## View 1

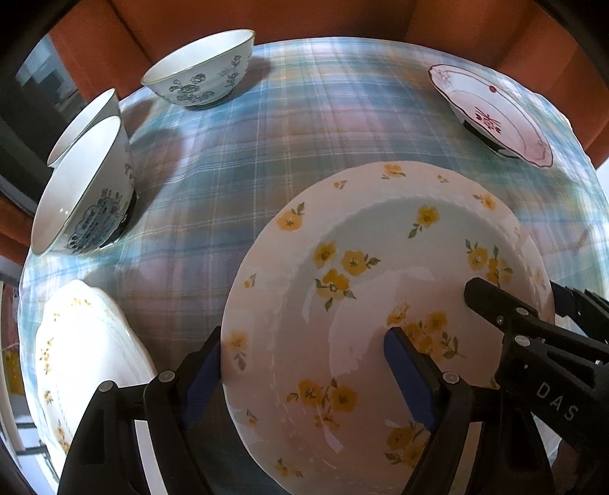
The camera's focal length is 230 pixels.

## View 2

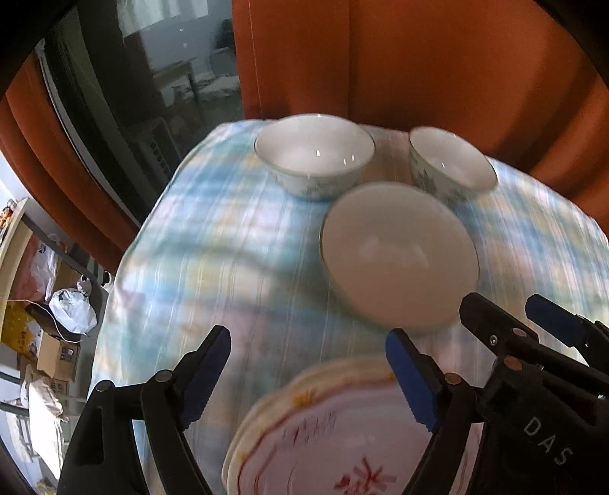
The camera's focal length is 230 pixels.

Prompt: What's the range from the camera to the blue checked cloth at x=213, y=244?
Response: 9.5 inches

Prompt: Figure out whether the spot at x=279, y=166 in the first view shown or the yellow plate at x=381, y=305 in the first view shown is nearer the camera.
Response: The yellow plate at x=381, y=305 in the first view shown

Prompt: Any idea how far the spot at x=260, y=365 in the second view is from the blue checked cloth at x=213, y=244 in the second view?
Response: 5.4 inches

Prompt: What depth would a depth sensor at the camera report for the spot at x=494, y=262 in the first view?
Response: 4.4 inches

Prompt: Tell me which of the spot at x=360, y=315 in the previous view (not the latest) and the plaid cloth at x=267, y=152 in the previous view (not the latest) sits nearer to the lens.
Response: The spot at x=360, y=315 in the previous view (not the latest)

